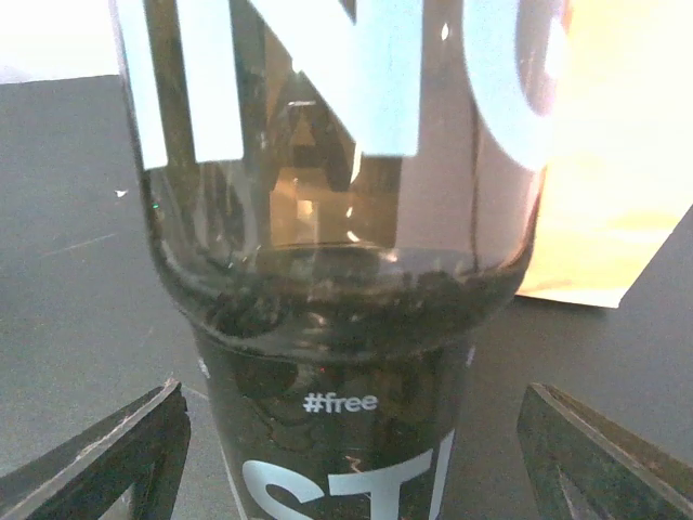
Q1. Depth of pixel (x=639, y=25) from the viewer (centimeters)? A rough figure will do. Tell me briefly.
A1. Relative to the camera, pixel (x=639, y=25) sits at a depth of 15 cm.

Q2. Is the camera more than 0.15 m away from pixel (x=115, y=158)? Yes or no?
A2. yes

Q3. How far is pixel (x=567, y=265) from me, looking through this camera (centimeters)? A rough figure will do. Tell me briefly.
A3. The distance between the lens and pixel (x=567, y=265) is 23 cm.

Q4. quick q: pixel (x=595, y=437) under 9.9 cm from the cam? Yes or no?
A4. yes

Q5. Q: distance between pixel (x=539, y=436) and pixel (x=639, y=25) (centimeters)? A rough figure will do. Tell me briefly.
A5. The straight-line distance between pixel (x=539, y=436) and pixel (x=639, y=25) is 15 cm.

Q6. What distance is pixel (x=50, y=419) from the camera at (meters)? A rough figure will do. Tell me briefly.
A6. Along the camera's viewing axis, pixel (x=50, y=419) is 0.18 m out.

